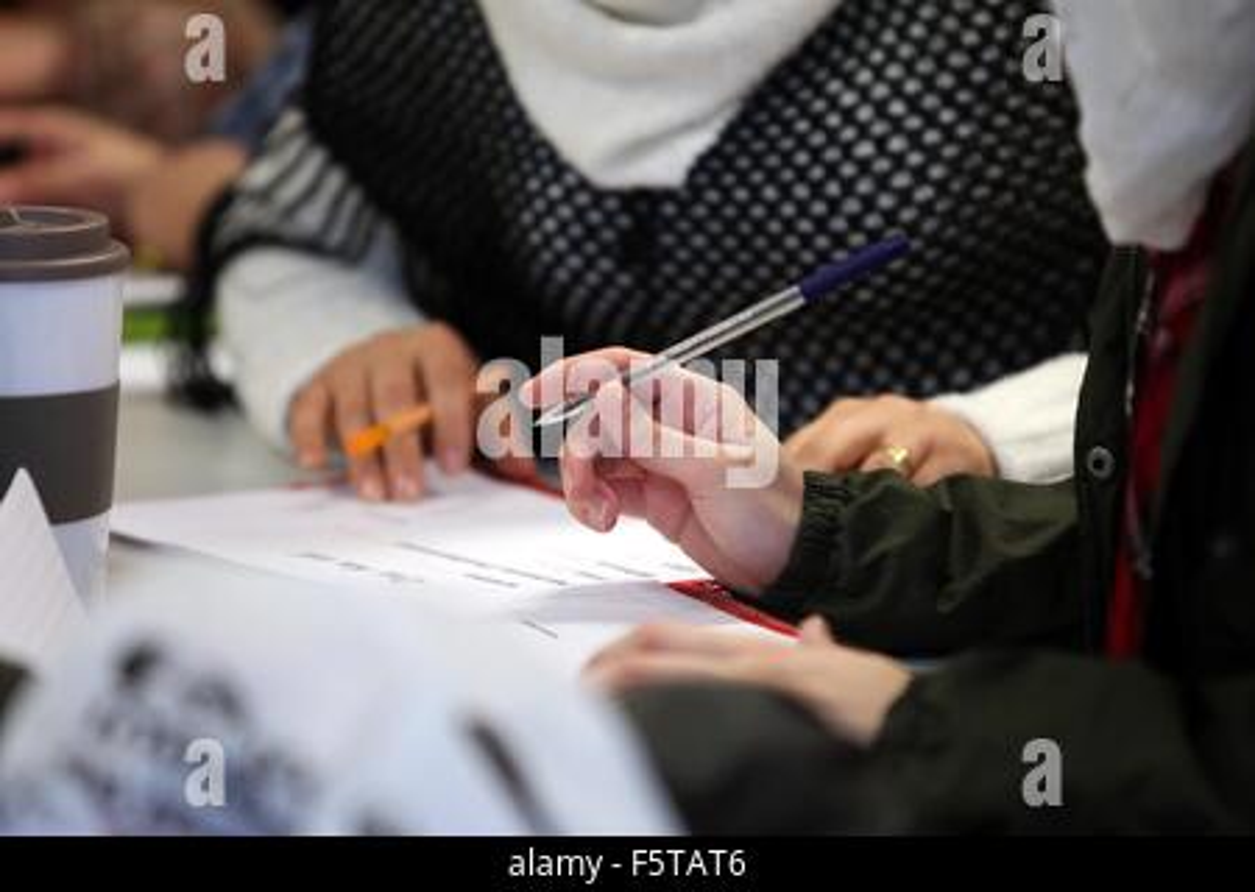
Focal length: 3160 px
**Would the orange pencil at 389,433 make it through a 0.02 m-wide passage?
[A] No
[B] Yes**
[B] Yes

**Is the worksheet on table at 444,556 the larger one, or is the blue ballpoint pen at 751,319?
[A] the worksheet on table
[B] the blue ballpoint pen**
[A] the worksheet on table

